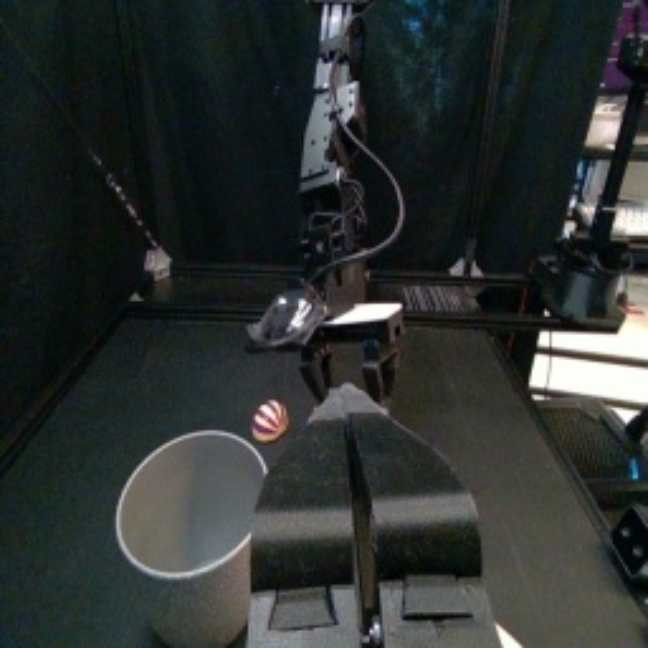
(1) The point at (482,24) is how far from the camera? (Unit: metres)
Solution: Approximately 0.903 m.
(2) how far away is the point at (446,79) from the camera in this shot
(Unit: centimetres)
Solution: Approximately 94.2 cm.
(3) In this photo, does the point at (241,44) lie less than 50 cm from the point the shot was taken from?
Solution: No.
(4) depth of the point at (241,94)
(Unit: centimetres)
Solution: Approximately 98.0 cm.
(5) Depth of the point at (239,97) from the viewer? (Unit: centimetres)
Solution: Approximately 98.1 cm.
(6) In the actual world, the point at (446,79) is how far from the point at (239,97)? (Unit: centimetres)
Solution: Approximately 50.7 cm.
